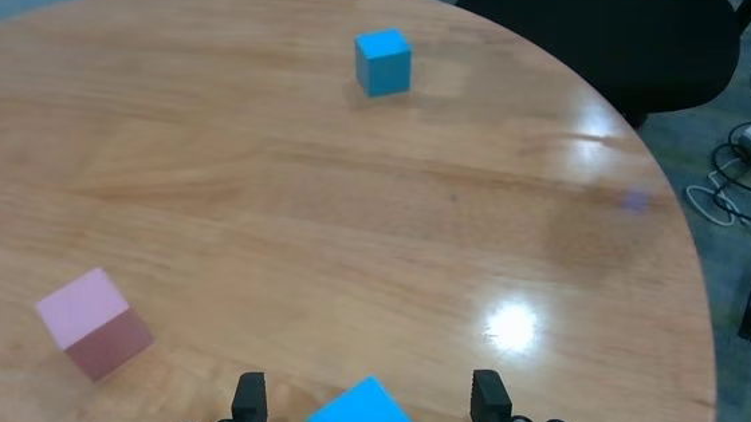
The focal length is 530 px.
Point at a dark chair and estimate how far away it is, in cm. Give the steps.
Pixel: (610, 10)
Edges: (456, 0), (738, 59)
Apparent span = √((738 - 456)² + (59 - 0)²) = 288 px
Real span ≈ 53.0 cm
Depth = focal length · real span / apparent span = 530 · 53.0 / 288 = 97.5 cm
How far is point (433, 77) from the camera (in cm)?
36.9
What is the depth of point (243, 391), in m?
0.17
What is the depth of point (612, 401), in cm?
21.2
